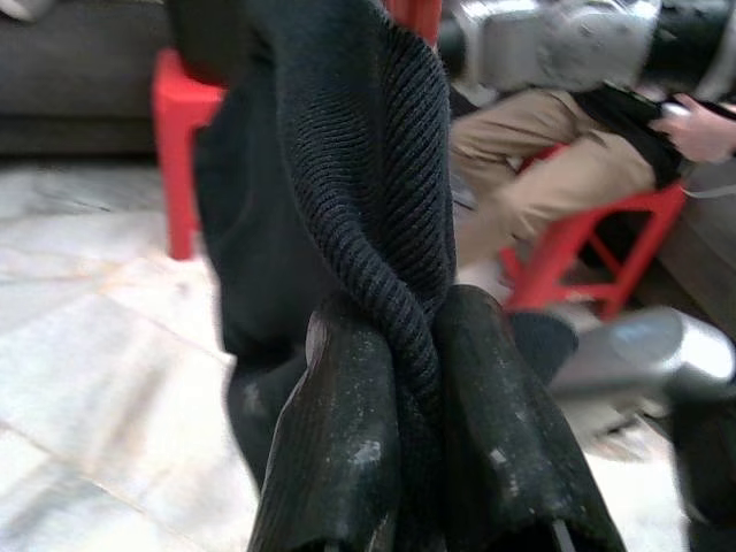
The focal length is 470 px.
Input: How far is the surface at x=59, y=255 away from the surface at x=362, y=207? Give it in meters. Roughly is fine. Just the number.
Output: 1.26
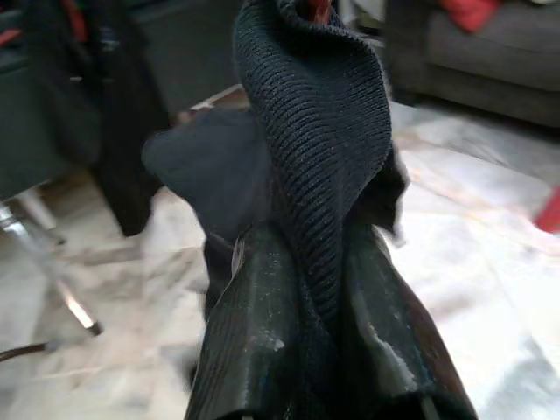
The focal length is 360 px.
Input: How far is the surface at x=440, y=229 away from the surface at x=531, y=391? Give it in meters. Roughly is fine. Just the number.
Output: 0.42
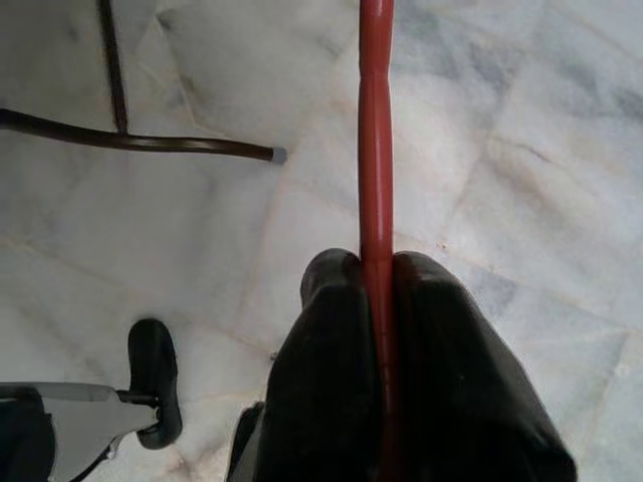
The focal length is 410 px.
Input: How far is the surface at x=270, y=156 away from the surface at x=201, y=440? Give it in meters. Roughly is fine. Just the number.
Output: 0.44
